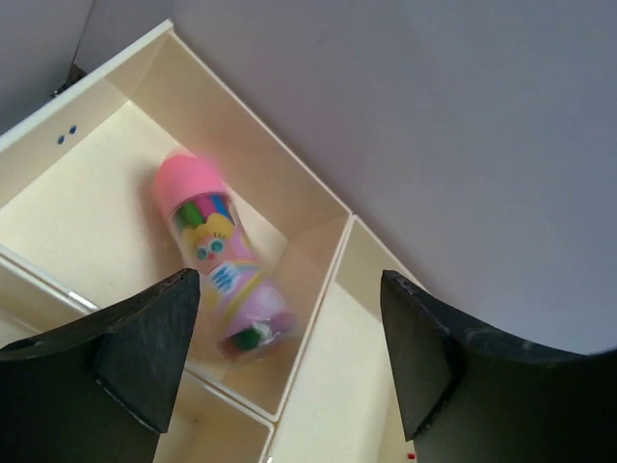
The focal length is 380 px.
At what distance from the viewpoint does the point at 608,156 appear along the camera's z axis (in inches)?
7.46

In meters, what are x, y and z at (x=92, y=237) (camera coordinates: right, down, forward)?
(-0.121, 0.002, 0.218)

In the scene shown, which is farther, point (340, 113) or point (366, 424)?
point (366, 424)

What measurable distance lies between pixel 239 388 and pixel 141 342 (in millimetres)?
141

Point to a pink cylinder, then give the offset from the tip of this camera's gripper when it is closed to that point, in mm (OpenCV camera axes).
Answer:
(217, 261), offset (-40, -2, 56)

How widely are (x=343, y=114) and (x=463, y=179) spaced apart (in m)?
0.083

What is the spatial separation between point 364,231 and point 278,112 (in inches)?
4.09

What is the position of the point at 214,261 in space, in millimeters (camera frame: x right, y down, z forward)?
(-47, 15, 206)

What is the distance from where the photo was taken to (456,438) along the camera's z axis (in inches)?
2.97

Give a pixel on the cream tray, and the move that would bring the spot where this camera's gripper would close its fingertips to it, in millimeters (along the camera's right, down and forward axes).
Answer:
(318, 206), offset (18, -37, 129)

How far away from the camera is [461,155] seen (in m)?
0.219

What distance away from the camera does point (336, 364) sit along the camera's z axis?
314mm

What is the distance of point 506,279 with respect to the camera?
0.278 meters

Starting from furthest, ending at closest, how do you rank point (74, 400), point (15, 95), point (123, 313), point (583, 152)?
point (15, 95) > point (583, 152) > point (123, 313) > point (74, 400)

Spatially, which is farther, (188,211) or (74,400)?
(188,211)

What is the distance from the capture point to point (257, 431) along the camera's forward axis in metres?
0.183

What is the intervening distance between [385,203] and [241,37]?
13.9 cm

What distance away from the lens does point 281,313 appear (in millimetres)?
208

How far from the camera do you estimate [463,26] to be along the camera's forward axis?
170 millimetres
